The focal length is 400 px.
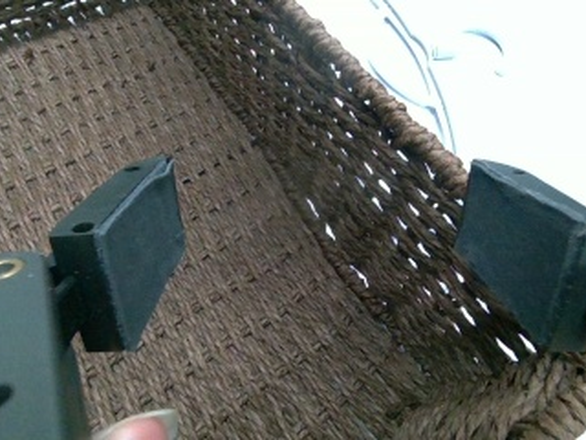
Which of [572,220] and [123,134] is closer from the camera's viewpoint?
[572,220]

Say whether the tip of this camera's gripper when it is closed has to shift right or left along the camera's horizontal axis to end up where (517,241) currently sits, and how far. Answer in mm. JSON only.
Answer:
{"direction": "right", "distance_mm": 45}

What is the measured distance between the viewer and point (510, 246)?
91 millimetres

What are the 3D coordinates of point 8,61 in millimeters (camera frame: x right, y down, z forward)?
(-205, -114, 287)

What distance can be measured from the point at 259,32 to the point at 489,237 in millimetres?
150

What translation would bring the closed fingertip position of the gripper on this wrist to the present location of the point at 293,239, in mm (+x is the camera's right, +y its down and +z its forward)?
(-6, 16, 131)

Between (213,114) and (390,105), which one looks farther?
(213,114)

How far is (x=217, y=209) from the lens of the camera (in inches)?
9.62

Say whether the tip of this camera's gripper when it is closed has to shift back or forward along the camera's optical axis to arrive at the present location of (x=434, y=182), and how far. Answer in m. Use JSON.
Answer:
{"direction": "forward", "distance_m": 0.027}

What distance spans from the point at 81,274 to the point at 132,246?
1.2 cm

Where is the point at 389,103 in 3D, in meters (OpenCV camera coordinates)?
(0.034, -0.041, 0.139)

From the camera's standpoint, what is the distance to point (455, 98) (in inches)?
12.28

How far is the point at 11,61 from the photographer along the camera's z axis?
0.287 meters

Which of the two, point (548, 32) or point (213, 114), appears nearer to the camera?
point (213, 114)

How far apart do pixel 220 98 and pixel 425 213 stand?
0.193 m

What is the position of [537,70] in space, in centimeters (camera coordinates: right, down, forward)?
(21.0, -12.8, 33.6)

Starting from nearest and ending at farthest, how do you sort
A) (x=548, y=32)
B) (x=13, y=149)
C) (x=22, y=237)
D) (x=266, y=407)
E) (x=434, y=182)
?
1. (x=434, y=182)
2. (x=266, y=407)
3. (x=22, y=237)
4. (x=13, y=149)
5. (x=548, y=32)

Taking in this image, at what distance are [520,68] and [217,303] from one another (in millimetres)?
317

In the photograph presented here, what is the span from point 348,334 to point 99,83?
24.2 cm

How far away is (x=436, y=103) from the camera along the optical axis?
0.307 m

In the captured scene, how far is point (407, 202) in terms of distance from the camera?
0.155 meters

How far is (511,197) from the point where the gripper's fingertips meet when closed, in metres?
0.047

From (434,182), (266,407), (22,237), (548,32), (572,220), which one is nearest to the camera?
(572,220)

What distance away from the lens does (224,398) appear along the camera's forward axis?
7.64 inches

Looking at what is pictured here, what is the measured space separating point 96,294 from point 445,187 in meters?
0.107

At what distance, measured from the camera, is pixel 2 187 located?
9.39 inches

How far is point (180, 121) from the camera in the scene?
0.274 meters
